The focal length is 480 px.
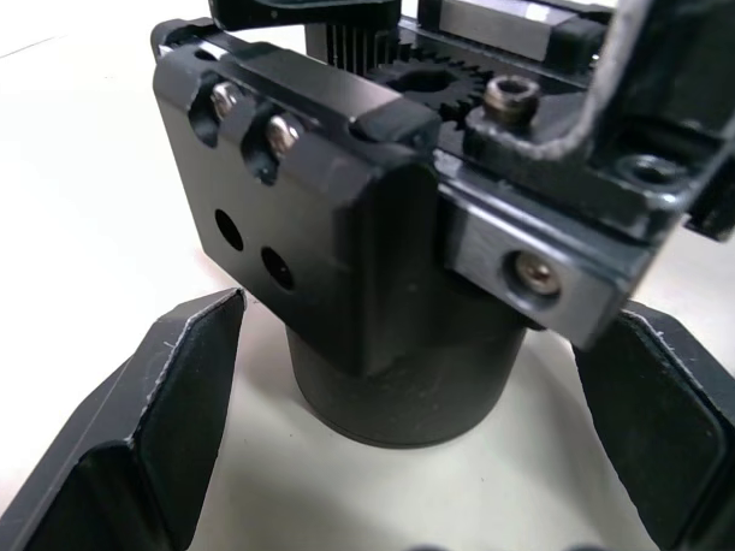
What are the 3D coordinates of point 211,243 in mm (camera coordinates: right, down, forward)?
(-23, -5, 69)

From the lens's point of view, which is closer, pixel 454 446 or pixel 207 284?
pixel 454 446

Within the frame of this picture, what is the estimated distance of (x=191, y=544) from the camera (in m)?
0.077

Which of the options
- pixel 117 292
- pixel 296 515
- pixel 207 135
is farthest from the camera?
pixel 117 292

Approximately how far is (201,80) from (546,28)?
0.044m

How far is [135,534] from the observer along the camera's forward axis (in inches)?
2.37

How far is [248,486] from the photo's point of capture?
0.276 feet

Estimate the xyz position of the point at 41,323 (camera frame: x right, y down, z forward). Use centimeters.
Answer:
(-7.4, 1.1, 10.7)

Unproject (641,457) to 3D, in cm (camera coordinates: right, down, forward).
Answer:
(4.2, 2.8, 7.1)

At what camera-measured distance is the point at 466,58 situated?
6.4cm

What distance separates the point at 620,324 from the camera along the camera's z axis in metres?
0.075

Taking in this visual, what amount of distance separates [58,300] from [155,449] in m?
0.071

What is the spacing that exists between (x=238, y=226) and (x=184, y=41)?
3.1 centimetres

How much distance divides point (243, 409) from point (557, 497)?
6.0 centimetres

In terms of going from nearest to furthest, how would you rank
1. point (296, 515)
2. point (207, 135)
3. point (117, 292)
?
1. point (207, 135)
2. point (296, 515)
3. point (117, 292)

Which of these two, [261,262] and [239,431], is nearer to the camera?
[261,262]

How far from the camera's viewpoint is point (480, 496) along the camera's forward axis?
0.083 m

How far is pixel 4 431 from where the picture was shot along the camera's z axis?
8.9cm

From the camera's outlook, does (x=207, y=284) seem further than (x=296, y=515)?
Yes

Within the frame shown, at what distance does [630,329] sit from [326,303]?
0.049 metres

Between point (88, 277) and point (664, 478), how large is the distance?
0.409 feet

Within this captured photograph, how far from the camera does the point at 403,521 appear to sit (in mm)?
80

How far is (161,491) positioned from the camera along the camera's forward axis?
0.061 meters
